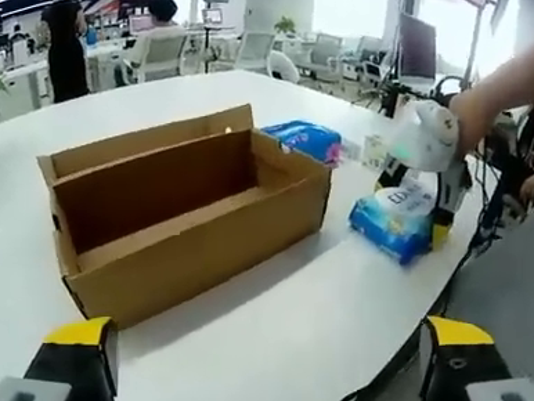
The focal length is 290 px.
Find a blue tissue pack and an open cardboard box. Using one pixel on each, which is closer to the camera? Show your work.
Blue tissue pack: at (305, 138), depth ≈ 47.8 cm
Open cardboard box: at (184, 212), depth ≈ 38.6 cm
Compare the depths: 38.6 < 47.8
Answer: open cardboard box
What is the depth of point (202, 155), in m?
0.38
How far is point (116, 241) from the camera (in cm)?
32.9
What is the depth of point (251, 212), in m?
0.27
